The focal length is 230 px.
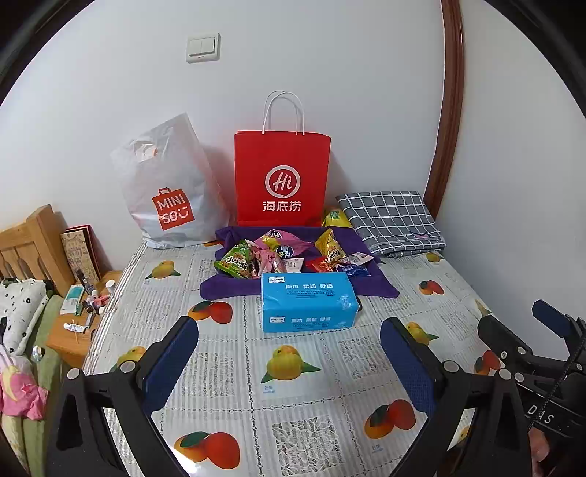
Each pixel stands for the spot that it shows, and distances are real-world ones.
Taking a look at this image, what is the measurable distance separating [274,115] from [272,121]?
0.062 feet

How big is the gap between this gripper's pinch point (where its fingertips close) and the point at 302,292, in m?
0.227

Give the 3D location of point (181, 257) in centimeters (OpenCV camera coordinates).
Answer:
(-26.2, 0.5, 50.5)

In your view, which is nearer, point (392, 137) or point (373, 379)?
point (373, 379)

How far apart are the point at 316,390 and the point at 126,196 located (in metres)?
0.573

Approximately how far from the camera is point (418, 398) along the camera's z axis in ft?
0.209

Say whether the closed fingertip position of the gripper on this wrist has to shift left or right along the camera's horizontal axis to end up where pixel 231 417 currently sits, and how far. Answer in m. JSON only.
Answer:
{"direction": "left", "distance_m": 0.075}

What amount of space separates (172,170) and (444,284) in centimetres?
70.1

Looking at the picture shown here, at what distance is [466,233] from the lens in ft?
1.970

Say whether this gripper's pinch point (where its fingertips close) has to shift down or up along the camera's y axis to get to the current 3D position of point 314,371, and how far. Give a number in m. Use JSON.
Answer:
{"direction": "down", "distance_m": 0.136}

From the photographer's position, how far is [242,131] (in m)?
0.516

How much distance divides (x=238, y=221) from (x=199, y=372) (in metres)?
0.390

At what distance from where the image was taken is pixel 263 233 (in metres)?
0.578

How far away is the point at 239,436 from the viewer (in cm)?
20.9

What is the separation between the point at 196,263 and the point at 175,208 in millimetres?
143

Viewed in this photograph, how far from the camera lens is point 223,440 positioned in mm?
201

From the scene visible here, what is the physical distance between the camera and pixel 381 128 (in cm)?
58.2

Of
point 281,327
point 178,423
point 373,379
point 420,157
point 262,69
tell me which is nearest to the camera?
point 178,423

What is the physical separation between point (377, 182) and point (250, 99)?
0.477m

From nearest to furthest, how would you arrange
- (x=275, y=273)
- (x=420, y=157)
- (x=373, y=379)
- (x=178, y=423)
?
(x=178, y=423) → (x=373, y=379) → (x=275, y=273) → (x=420, y=157)

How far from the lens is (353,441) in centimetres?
20.8

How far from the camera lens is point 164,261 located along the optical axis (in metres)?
0.486

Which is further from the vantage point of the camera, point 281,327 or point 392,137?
point 392,137

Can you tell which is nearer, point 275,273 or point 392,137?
point 275,273

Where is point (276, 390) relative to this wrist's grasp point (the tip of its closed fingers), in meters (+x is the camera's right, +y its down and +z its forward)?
(-0.018, 0.151, 0.140)

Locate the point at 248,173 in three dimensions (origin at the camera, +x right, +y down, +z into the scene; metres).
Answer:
(-0.097, -0.191, 0.500)

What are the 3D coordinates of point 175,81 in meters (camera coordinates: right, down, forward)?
(-0.302, -0.456, 0.405)
